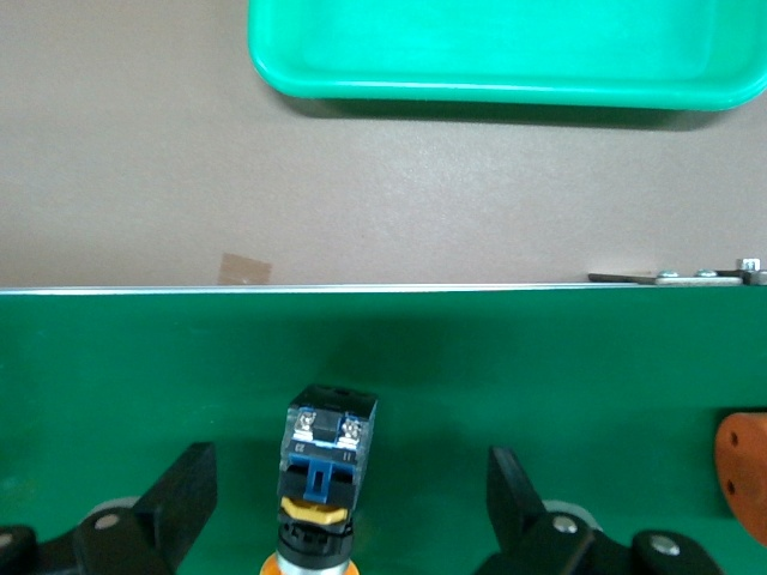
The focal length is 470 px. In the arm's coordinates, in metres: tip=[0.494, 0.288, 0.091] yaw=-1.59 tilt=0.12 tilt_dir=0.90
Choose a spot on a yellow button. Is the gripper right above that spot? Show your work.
Yellow button: at (322, 473)
Spot straight below the gripper: (355, 458)
Offset right in the image ≈ -0.008 m
Offset up in the image ≈ 0.001 m
Image right, in the arm's axes = (cos(yaw), sin(yaw)) = (cos(-1.59), sin(-1.59)) = (-0.019, -1.000)
Image up, in the arm's axes = (-sin(yaw), cos(yaw)) = (1.000, -0.019)
Move = offset right × image right + offset up × image up = -0.008 × (-0.019, -1.000) + 0.001 × (1.000, -0.019) = (0.001, 0.008) m
Target = tip + move = (0.494, 0.288) + (0.001, 0.008) = (0.495, 0.296) m
Length of the move = √(0.001² + 0.008²) = 0.008 m
Lined up (within 0.02 m)? 0.008 < 0.02, so yes
